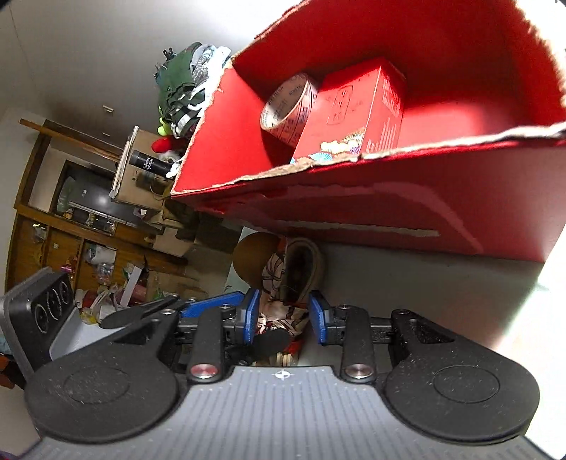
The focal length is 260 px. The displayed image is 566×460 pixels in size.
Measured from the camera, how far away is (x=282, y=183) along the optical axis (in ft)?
0.365

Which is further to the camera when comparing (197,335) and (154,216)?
(154,216)

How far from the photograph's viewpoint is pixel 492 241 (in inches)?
3.97

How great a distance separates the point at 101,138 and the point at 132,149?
115.6 cm

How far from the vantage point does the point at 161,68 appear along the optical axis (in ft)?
2.758

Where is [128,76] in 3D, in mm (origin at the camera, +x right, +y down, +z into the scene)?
(-751, -739, 950)

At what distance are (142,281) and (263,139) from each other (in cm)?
222.0

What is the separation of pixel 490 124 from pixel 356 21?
14.4 centimetres

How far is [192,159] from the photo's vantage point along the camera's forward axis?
256 millimetres

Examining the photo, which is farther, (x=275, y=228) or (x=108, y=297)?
(x=108, y=297)

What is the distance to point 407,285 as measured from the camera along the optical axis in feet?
0.564

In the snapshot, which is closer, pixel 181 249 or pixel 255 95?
pixel 255 95

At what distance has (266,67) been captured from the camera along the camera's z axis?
0.271 meters

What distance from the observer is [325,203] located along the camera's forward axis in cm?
12.3

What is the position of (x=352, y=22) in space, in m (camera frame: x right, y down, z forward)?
(0.061, -0.187, 0.177)

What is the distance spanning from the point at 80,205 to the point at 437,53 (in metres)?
4.205

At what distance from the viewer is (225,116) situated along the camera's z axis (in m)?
0.275

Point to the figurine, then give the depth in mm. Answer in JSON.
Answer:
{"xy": [278, 280], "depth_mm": 225}
